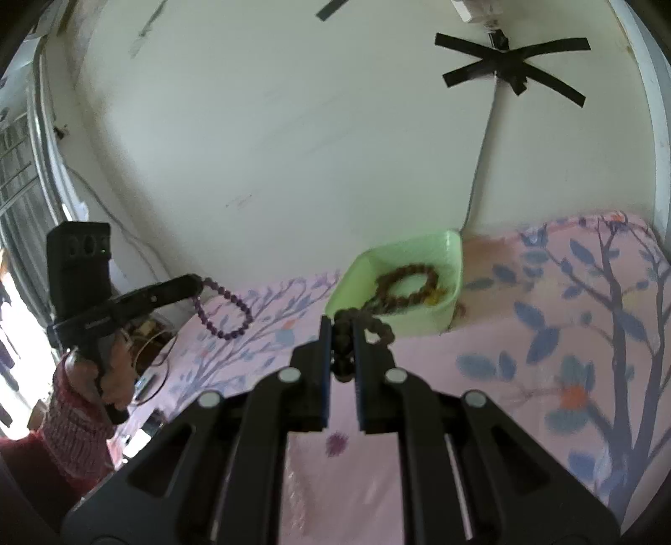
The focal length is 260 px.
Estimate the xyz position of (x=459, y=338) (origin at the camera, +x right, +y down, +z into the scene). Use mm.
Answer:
(131, 81, 256)

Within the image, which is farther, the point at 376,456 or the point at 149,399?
the point at 149,399

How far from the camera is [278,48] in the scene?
0.27 metres

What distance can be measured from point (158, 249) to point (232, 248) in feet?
1.34

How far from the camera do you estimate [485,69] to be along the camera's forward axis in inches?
8.00

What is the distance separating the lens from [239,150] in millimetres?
406

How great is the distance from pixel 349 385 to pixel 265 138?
15.18 inches

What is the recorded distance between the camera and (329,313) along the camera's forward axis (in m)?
0.33

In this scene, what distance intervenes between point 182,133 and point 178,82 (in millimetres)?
117

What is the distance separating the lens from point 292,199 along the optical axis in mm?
436

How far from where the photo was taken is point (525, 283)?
262 millimetres

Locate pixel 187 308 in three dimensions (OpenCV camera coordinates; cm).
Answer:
(-57.6, 16.3, 84.3)

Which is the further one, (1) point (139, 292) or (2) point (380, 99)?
(2) point (380, 99)

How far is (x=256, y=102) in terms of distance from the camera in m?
0.34

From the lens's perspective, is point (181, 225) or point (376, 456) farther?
point (181, 225)

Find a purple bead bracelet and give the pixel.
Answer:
[222, 312]

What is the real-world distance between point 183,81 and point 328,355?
21.96 inches

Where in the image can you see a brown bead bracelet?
(379, 328)

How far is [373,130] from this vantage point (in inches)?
12.41
